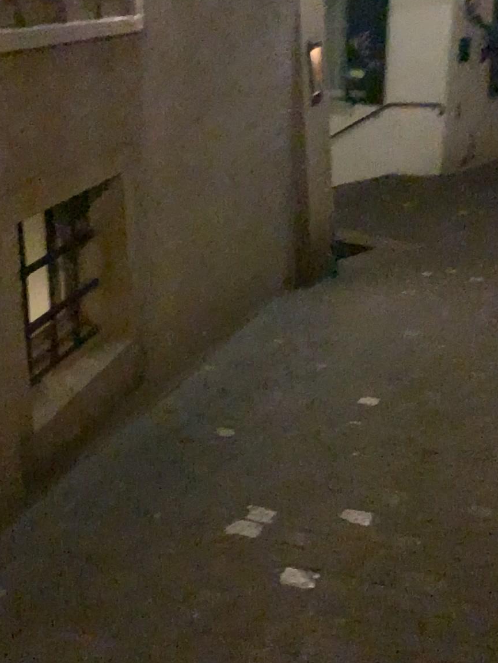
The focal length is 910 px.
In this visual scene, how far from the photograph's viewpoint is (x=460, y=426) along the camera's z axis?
157 inches

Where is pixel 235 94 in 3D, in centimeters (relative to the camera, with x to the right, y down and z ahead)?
(-7, -129, 490)

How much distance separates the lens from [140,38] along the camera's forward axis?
3.59m

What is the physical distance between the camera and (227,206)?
494cm

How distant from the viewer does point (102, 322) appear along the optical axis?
12.2 feet

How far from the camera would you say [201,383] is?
432 cm

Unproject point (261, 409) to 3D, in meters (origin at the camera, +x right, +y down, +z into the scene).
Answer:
(0.06, 0.34, 4.03)

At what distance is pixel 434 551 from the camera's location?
289 cm

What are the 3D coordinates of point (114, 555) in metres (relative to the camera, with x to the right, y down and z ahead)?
(-0.40, 0.66, 2.72)

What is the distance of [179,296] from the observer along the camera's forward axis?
4.41 meters

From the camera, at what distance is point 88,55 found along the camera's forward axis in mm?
3170

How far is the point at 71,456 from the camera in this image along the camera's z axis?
337 centimetres

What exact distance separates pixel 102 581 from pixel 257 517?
642mm
